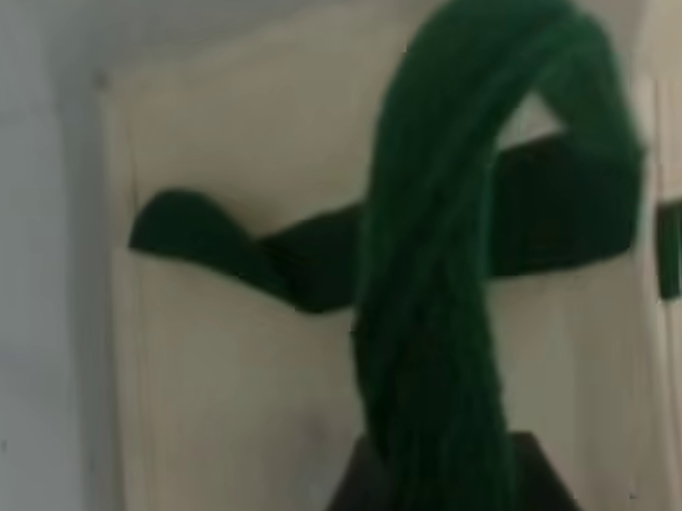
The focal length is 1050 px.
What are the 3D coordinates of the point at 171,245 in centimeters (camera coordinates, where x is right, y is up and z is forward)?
(-6.3, 0.4, 40.3)

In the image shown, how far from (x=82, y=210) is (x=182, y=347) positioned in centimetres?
7.2

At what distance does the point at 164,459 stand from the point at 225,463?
2.4 cm

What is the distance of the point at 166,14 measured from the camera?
1.460ft

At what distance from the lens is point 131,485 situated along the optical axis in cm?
41.0

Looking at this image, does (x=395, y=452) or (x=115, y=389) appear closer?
(x=395, y=452)

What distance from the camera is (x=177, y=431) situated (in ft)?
1.336

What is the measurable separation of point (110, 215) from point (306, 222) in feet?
0.272

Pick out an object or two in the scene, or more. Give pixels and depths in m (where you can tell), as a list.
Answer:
- bunched green strands [450, 283]
- bag [234, 407]: 0.402 m

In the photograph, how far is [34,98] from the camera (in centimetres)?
44.0

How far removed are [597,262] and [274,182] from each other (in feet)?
0.410

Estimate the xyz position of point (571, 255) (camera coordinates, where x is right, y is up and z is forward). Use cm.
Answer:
(8.5, 0.0, 38.4)

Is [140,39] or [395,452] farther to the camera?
[140,39]

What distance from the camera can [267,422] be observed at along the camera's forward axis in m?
0.399

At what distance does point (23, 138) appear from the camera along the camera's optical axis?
43.8 centimetres

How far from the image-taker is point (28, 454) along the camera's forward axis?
421mm

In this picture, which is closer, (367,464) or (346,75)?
(367,464)

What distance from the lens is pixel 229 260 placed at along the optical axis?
0.397 meters
